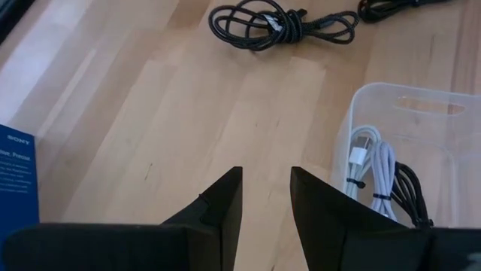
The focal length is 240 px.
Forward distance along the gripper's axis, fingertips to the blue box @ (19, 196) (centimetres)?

About 12.9 centimetres.

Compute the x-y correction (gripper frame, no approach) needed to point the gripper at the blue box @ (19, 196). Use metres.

You'd move 0.256 metres left and 0.095 metres down.

